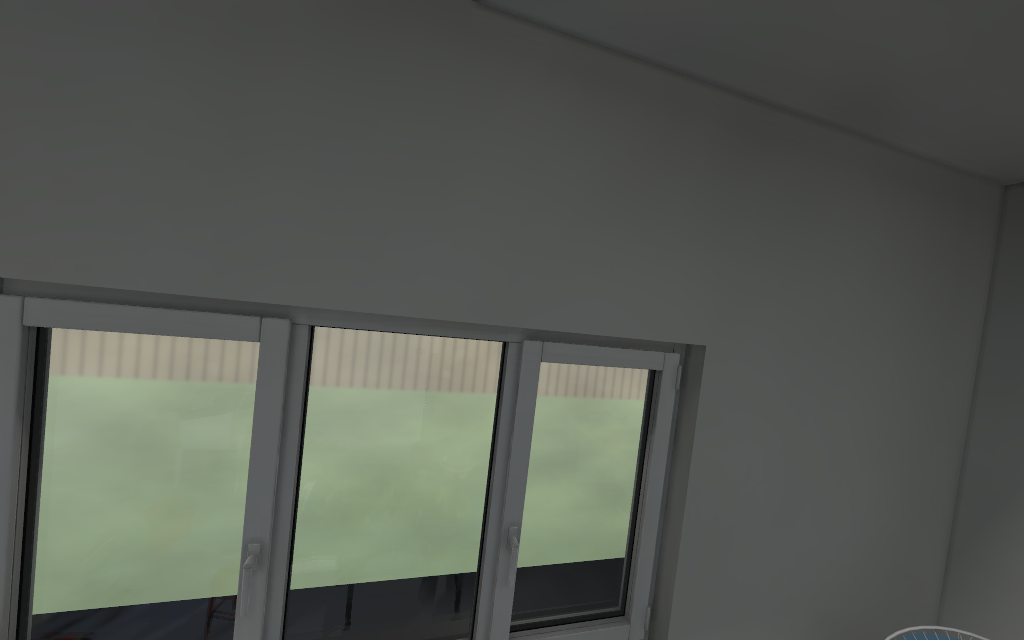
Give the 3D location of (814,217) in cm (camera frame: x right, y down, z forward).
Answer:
(104.9, -35.5, 131.9)

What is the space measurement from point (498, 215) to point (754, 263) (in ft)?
2.88

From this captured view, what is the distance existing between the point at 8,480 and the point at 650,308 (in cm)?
157.0

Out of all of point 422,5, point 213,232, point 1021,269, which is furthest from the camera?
point 1021,269

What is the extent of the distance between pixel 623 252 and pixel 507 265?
35.6 centimetres

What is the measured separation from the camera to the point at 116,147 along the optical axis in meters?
0.77

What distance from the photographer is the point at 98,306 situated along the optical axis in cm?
82.7

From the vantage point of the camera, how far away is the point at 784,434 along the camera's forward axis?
4.418 ft

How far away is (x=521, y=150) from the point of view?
3.306ft

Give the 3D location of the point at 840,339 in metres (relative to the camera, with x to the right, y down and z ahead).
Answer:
(1.205, 0.072, 1.395)

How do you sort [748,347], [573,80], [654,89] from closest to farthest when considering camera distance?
1. [573,80]
2. [654,89]
3. [748,347]

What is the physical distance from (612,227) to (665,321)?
336 millimetres

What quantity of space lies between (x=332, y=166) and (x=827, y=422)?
1820 millimetres

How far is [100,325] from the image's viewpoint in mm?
830

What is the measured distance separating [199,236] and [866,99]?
6.061ft

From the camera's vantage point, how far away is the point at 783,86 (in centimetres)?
113.9

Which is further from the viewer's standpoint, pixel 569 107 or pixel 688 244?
pixel 688 244

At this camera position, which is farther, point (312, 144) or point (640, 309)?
point (640, 309)

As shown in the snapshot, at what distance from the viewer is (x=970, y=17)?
837mm

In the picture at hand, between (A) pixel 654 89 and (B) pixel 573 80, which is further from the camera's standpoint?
(A) pixel 654 89

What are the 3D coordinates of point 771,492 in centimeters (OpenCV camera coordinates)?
(91.9, 61.1, 134.7)

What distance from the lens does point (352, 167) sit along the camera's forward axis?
895mm

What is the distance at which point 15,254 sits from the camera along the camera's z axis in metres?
0.74
